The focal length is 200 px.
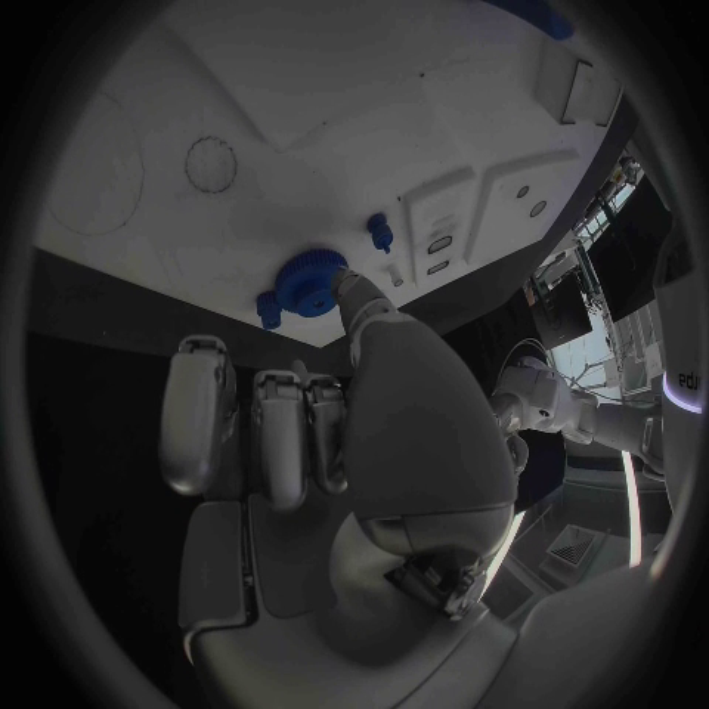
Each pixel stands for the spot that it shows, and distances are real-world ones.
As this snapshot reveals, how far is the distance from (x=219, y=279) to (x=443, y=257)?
195mm

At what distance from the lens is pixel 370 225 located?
122 mm

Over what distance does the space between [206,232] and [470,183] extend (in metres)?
0.16

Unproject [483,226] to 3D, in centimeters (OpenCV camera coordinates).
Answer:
(12.2, -9.3, 14.3)

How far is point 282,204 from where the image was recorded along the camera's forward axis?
90mm

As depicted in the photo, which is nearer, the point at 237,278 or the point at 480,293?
the point at 237,278

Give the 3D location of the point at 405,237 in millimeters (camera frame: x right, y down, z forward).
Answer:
(44, -74, 144)

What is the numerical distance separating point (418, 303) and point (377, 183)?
21.6cm

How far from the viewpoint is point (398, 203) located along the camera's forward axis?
11.3 cm

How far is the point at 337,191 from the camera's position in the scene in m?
0.09

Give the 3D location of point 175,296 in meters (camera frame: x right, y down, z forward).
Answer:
(-0.125, -0.033, 0.106)

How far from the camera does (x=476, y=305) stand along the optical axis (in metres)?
0.42

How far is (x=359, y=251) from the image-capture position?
0.480 ft

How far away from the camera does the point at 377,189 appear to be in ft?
0.33

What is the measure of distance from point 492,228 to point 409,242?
92 millimetres

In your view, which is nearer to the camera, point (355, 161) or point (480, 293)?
point (355, 161)

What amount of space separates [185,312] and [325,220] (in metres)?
0.13

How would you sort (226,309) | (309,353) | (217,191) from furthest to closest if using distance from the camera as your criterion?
1. (309,353)
2. (226,309)
3. (217,191)

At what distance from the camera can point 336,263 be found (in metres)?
0.13

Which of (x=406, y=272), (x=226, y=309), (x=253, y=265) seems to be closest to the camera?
(x=253, y=265)

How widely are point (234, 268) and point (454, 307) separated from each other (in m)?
0.40

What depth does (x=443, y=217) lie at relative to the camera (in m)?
0.12

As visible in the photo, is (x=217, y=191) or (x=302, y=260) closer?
(x=217, y=191)
